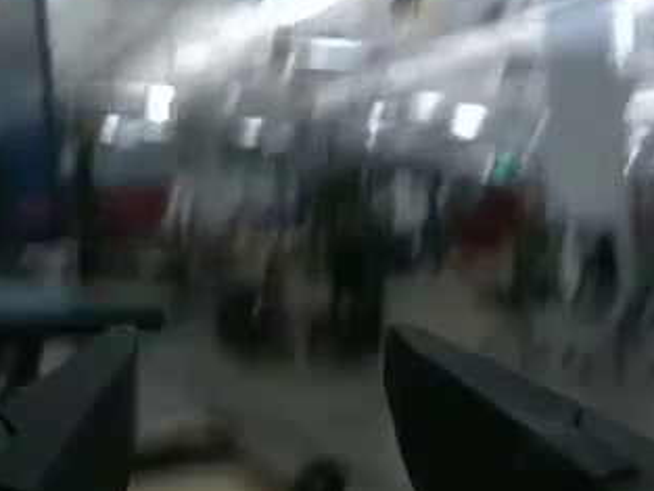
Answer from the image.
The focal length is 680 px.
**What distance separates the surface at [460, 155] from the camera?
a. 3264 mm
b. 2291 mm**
a

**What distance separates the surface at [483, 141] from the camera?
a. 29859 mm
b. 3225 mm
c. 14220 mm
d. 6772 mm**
b

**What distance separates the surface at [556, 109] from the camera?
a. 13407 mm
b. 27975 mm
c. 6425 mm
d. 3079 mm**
d

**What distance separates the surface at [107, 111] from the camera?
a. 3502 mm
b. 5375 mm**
a

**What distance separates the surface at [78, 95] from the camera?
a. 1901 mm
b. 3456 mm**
b

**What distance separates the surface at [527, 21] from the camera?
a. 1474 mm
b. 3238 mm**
b

